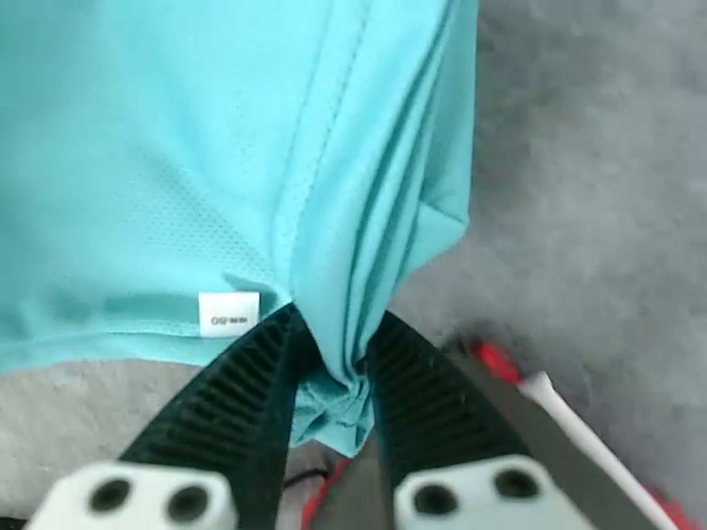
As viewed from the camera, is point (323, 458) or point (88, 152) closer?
point (88, 152)

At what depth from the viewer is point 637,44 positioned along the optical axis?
15.9 centimetres

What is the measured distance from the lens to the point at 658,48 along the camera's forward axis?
0.159 m

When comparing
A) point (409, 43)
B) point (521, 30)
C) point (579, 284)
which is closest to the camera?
point (409, 43)

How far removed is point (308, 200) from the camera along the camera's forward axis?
137 millimetres

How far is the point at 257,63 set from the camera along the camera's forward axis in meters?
0.141

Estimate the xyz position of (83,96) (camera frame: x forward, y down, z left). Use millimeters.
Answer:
(158, -50, 83)

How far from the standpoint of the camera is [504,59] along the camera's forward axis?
0.163m

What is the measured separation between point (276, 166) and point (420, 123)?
0.157 feet

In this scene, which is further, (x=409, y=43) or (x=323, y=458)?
(x=323, y=458)

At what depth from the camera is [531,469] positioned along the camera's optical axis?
0.076 metres

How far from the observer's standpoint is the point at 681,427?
23.4 centimetres

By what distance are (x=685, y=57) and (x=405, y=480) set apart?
0.162 m

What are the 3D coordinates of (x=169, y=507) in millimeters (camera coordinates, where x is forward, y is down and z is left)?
(73, 36, 26)

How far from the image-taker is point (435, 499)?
75 mm

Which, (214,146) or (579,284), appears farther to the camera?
(579,284)

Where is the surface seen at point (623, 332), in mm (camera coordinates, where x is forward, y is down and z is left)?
(211, 32, -116)

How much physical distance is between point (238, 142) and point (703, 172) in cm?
16.0

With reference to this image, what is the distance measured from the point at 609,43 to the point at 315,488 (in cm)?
24.2

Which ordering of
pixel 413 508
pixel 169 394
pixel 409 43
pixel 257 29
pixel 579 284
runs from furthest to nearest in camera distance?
pixel 169 394, pixel 579 284, pixel 257 29, pixel 409 43, pixel 413 508

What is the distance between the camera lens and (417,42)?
0.111m

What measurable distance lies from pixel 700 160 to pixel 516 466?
152 millimetres

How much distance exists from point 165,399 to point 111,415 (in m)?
0.033
